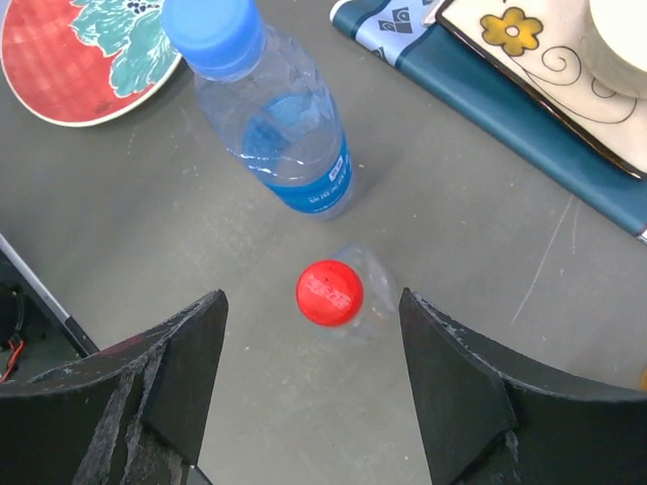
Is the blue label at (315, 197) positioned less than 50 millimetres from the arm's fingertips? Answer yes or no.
No
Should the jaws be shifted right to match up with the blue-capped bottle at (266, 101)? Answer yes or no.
No
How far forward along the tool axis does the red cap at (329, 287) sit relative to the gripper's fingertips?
Approximately 0.016 metres.
